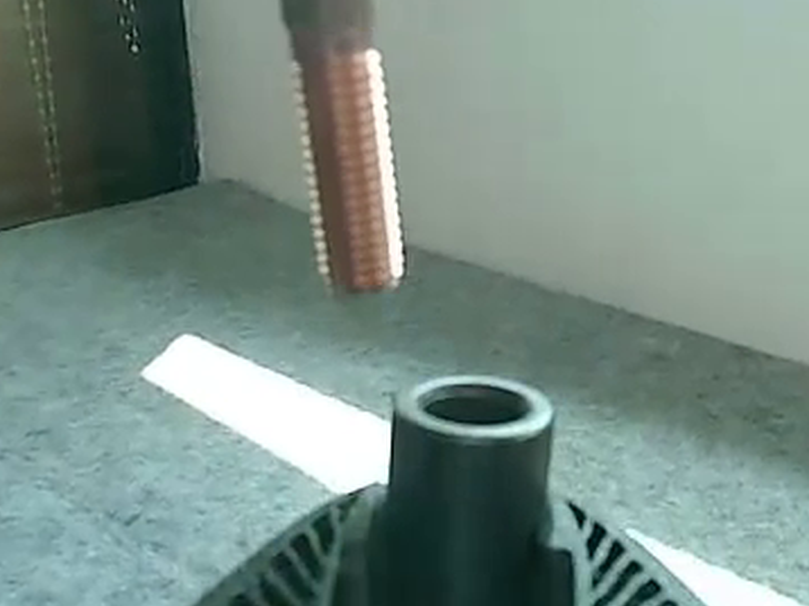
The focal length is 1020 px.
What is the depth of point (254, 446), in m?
0.436
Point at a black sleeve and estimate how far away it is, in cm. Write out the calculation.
Position in the image: (468, 527)
Edge pixels: (386, 542), (548, 547)
Size in pixels = √((548 − 386)² + (547 − 542)²) = 162 px
Real size ≈ 1.9 cm
Distance = focal length × real size ÷ size in pixels = 1020 × 1.9 ÷ 162 = 12.0 cm
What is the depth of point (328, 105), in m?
0.110
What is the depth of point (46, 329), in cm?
54.2
